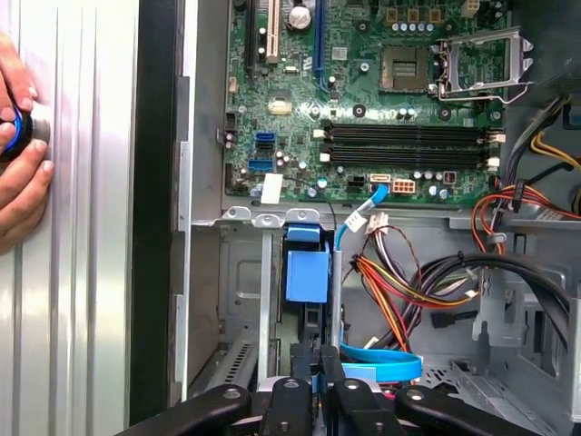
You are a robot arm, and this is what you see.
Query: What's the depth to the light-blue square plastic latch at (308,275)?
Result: ~18.5 centimeters
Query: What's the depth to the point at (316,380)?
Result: ~13.9 centimeters
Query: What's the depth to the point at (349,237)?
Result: ~33.1 centimeters
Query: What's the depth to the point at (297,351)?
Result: ~15.2 centimeters
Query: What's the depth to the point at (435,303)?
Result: ~26.0 centimeters
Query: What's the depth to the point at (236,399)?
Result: ~10.2 centimeters
